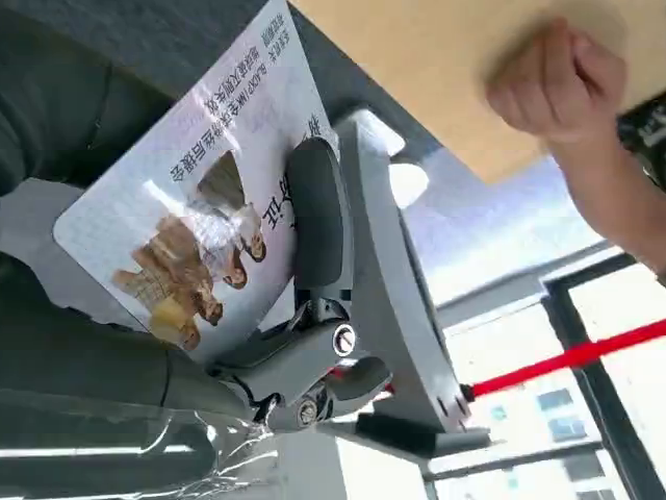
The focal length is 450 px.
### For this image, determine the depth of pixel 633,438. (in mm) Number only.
2634

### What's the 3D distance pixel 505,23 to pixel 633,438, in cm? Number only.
303.1

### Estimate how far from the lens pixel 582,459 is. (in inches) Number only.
112.7

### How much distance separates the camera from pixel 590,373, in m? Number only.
2.899

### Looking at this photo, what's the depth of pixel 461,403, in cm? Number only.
119.5

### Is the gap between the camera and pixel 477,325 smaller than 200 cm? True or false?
False.

